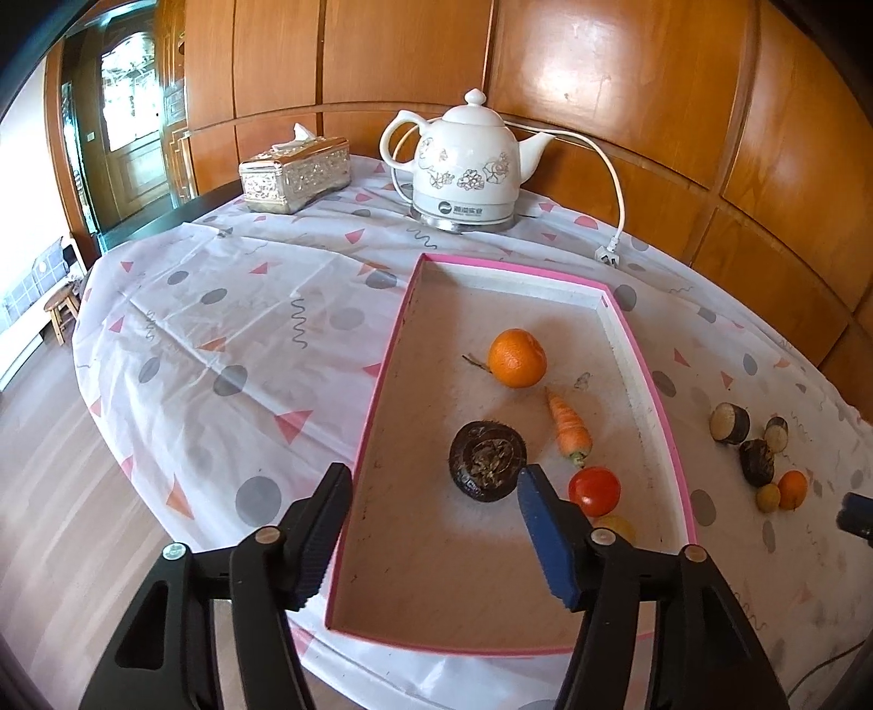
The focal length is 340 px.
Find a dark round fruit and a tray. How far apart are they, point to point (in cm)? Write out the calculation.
Dark round fruit: pixel (486, 454), depth: about 16.9 cm
Tray: pixel (441, 570), depth: about 14.9 cm
Difference in the image plane: about 6.1 cm
Depth difference = 16.9 - 14.9 = 2.0 cm
Total distance = sqrt(difference in the image plane^2 + depth difference^2) = sqrt(6.1^2 + 2.0^2) = 6.4 cm
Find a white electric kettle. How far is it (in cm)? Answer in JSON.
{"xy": [468, 166], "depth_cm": 34.6}
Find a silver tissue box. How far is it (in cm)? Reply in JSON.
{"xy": [283, 178], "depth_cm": 40.1}
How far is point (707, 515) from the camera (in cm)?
17.0
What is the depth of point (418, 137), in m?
0.481
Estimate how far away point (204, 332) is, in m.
0.255
